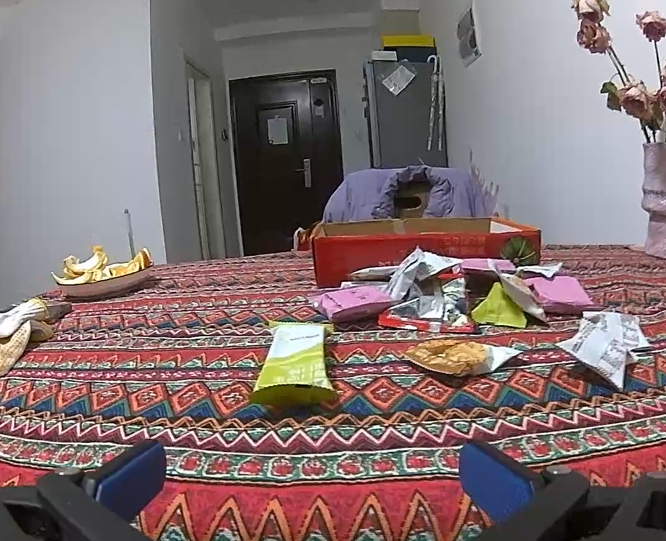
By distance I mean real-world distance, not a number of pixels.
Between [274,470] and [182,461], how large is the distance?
0.053 metres

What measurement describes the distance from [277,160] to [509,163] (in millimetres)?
3333

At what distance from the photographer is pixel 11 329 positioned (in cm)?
42.7

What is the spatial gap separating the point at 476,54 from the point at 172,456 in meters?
2.549

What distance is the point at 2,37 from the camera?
256.5cm

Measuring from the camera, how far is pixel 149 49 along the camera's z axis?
2.661 metres

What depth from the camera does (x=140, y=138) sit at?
2.782m

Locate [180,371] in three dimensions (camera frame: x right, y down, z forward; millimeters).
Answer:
(-127, 83, 364)

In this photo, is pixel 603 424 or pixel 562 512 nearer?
pixel 562 512

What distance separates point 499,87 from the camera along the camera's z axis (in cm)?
203.9

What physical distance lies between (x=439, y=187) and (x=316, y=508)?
1.404m

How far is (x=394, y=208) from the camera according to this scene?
5.086 ft

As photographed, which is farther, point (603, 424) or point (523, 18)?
point (523, 18)

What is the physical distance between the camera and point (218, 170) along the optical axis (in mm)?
4493

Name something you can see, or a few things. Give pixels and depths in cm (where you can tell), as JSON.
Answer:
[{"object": "lime-green packet", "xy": [295, 363], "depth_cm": 32.2}, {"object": "orange snack bag", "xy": [454, 355], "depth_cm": 33.7}, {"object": "purple coat", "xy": [359, 196], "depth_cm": 155.0}, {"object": "red cardboard box", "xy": [427, 242]}, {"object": "patterned tablecloth", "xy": [170, 363], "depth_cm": 38.8}]

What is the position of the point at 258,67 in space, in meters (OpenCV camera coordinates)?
(-0.788, -2.259, 4.704)

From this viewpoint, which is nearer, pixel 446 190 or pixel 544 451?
pixel 544 451

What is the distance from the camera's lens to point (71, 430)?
0.267 metres
